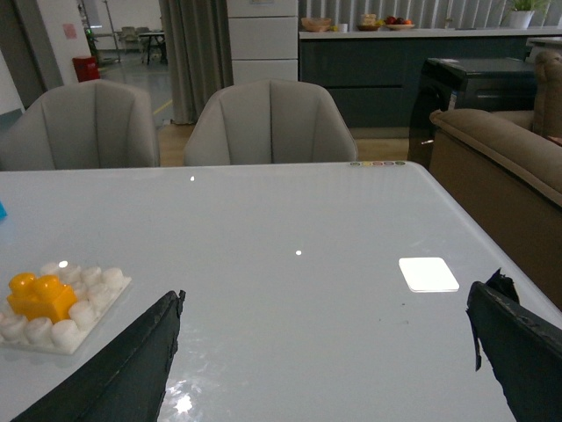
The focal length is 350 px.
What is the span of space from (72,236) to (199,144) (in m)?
0.423

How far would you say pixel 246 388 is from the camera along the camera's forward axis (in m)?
0.360

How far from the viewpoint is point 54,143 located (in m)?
1.055

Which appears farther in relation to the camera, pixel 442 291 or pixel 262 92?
pixel 262 92

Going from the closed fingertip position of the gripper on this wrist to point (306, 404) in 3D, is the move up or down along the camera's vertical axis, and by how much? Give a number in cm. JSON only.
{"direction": "down", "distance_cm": 16.6}

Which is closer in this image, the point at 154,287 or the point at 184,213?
the point at 154,287

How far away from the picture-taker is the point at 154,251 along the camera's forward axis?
22.51 inches

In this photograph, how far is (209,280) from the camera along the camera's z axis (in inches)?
20.00

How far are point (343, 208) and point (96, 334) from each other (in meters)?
0.467

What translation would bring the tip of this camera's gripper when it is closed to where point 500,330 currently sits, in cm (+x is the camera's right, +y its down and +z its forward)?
(4.6, 0.6, -1.5)

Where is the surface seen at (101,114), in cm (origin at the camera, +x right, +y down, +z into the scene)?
(-53.4, -29.7, 102.7)

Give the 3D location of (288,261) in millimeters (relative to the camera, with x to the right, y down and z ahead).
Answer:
(10, 72, 545)

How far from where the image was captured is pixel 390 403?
345mm

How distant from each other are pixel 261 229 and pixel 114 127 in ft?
2.169

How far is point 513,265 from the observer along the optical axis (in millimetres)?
527

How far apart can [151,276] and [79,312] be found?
0.117 metres

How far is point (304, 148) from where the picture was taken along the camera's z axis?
1.029 meters

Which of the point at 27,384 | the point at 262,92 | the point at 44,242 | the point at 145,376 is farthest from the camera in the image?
the point at 262,92

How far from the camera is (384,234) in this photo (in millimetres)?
609

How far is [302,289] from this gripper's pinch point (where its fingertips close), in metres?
0.397

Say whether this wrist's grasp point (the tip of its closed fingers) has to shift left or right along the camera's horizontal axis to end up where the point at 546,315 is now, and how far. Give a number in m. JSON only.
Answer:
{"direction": "right", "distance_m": 0.324}

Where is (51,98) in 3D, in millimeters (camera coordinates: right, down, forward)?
(-690, -351, 1037)

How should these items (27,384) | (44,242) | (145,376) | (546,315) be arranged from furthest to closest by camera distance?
(44,242) → (546,315) → (27,384) → (145,376)

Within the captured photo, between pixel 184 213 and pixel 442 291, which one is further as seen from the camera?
pixel 184 213

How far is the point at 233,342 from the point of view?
1.344ft

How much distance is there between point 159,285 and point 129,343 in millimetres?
449

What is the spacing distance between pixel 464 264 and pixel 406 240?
0.316 ft
